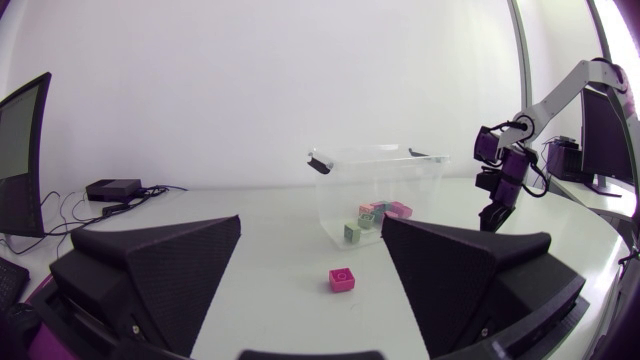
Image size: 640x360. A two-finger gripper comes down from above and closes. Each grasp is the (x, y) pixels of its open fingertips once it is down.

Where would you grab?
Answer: [[323, 286], [357, 280]]

